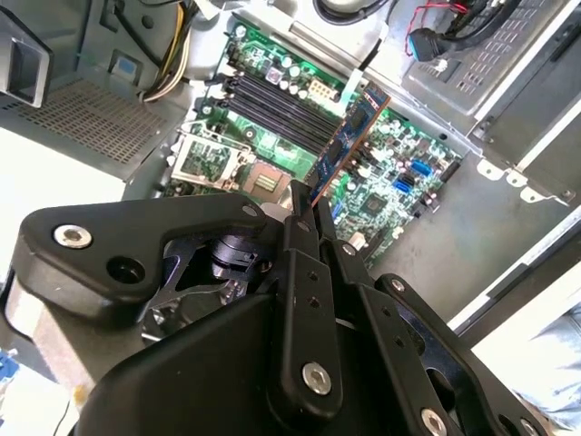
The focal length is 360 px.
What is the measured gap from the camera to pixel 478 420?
8.0cm

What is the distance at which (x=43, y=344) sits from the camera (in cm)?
6.7

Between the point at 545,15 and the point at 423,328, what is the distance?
18.1 cm

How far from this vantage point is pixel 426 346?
101 mm

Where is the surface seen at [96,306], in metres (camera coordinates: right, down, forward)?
(-0.034, 0.016, 0.063)

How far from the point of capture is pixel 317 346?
70mm

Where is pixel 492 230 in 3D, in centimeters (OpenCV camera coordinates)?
(16.3, 1.0, 28.7)

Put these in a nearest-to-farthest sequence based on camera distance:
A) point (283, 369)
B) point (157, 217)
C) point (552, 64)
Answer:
point (283, 369), point (157, 217), point (552, 64)

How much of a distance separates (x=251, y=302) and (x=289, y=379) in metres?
0.026

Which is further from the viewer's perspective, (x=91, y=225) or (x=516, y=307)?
(x=516, y=307)

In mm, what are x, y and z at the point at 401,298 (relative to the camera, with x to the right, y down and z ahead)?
(35, 25, 110)

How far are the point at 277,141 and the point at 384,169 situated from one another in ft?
0.359

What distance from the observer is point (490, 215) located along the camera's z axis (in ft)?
0.968

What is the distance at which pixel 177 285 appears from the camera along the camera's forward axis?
9.8cm

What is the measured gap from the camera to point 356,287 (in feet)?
0.325

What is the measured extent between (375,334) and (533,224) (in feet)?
0.767

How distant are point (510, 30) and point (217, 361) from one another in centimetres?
23.8

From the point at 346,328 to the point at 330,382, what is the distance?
0.027m

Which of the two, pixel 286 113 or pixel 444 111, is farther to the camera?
pixel 286 113

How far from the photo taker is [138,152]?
0.778 ft

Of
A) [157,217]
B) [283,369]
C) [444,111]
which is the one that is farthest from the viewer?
[444,111]

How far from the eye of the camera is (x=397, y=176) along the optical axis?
0.359 metres
